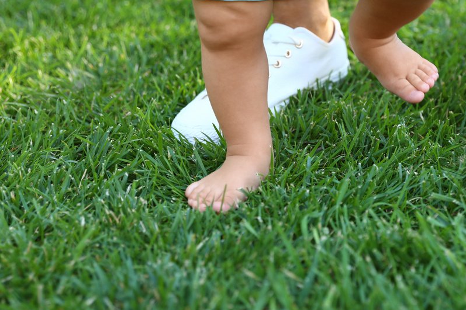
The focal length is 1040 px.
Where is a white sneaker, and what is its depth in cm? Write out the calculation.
Pixel: (284, 76)
Endpoints: (174, 133), (344, 38)
Size in pixels = sqrt((344 - 174)**2 + (133 - 38)**2) = 195 px
Actual size ~ 25.8 cm
Depth = focal length * actual size / size in pixels = 1040 * 25.8 / 195 = 137.6 cm
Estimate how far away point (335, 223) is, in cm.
111.3
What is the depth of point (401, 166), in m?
1.206
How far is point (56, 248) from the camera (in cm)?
107.3
